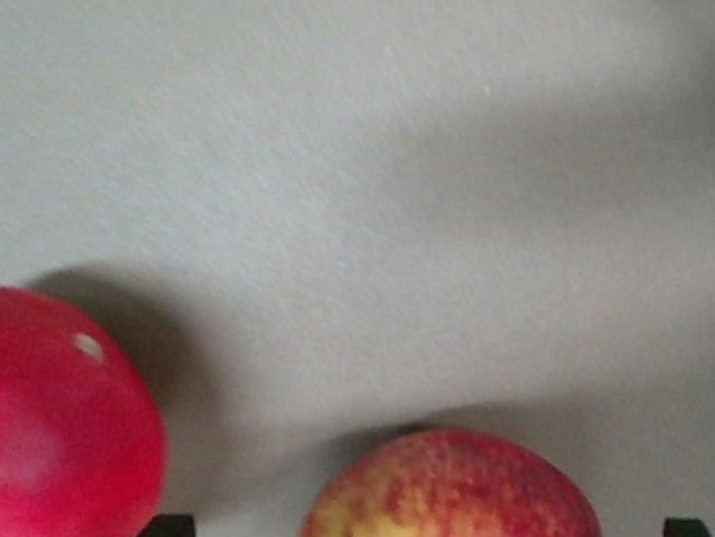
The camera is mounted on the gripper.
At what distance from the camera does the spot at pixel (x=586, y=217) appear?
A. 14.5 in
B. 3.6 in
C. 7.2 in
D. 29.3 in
C. 7.2 in
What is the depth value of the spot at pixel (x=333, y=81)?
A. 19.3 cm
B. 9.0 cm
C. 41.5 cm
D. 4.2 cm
A. 19.3 cm
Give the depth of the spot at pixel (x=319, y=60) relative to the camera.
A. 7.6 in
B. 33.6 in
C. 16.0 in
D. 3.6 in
A. 7.6 in
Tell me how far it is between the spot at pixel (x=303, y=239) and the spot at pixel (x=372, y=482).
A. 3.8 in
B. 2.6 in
B. 2.6 in
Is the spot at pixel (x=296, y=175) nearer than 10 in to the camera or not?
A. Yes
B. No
A. Yes
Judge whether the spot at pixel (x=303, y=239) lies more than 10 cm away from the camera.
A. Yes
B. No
A. Yes
